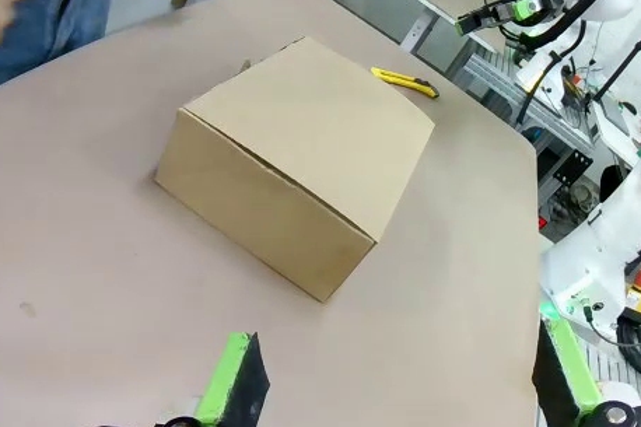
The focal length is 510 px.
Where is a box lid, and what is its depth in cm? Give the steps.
Position in the image: (312, 112)
Opposite edges: (248, 70), (408, 180)
Apparent size = sqrt((408 - 248)^2 + (180 - 70)^2) = 194 px
Actual size: about 17.5 cm
Distance = focal length * actual size / apparent size = 510 * 17.5 / 194 = 46.0 cm
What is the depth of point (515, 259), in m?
0.63
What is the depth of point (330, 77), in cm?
51.7
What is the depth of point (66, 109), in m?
0.41
